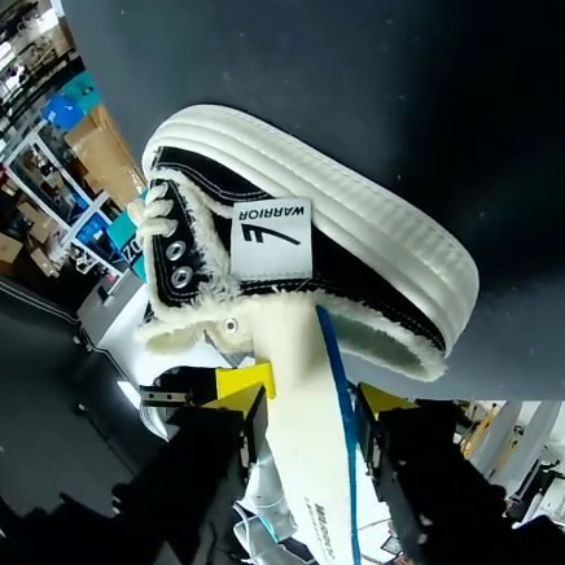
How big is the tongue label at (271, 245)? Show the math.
True span ≈ 3.4 cm
Opposite edges: (271, 200), (271, 279)
Apparent span = 279 - 200 = 79 px
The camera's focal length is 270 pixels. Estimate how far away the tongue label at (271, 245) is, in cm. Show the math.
Depth = focal length · true span / apparent span = 270 · 3.4 / 79 = 11.6 cm
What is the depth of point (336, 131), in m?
0.103
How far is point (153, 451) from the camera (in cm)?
259.5
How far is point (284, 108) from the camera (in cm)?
10.9
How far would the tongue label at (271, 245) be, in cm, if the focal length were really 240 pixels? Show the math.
Depth = focal length · true span / apparent span = 240 · 3.4 / 79 = 10.3 cm
